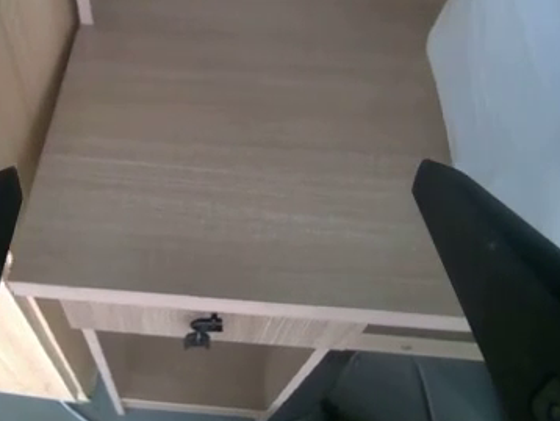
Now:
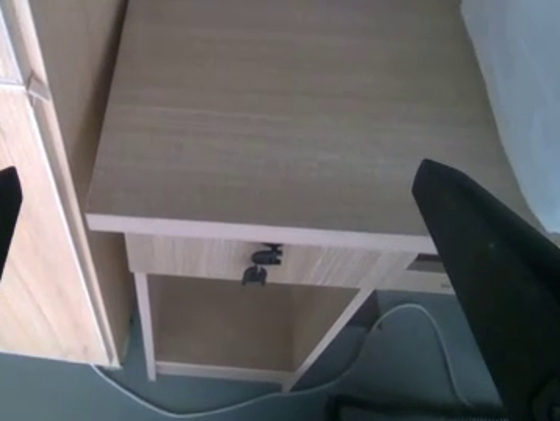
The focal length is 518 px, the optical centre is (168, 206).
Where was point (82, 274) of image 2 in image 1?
[28, 323]
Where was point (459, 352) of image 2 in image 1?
[439, 387]
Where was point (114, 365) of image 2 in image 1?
[81, 399]
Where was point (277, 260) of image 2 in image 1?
[218, 327]
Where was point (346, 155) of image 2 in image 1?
[295, 214]
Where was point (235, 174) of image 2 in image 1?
[173, 236]
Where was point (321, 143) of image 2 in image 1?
[269, 199]
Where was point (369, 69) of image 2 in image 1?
[327, 115]
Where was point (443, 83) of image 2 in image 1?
[405, 131]
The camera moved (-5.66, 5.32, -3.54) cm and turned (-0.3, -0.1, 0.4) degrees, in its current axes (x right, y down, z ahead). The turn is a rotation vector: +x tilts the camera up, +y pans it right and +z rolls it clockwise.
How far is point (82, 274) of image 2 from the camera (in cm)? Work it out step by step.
Same point in image 1: (28, 323)
Lens distortion: small
With the camera's turn undone = (28, 323) rotated by (0.3, 0.1, -0.4) degrees = (30, 321)
Shift in x = 30 - 82 = -52 px
Pixels from centre = 30 - 168 = -138 px
Depth = (focal length * move right - pixels from centre * move ahead) / shift = (518 * (-5.66) - (-138) * (-3.54)) / (-52) = (-2931.88 - 488.52) / (-52) = -3420.4 / (-52) = 65.8 cm
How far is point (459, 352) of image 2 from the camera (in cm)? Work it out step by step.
Same point in image 1: (439, 387)
Lens distortion: small
With the camera's turn undone = (439, 387) rotated by (0.3, 0.1, -0.4) degrees = (441, 382)
Shift in y = 382 - 352 = 30 px
Pixels from centre = 382 - 206 = 176 px
Depth = (focal length * move down - pixels from centre * move ahead) / shift = (518 * 5.32 - 176 * (-3.54)) / 30 = (2755.76 - (-623.04)) / 30 = 3378.8 / 30 = 112.6 cm
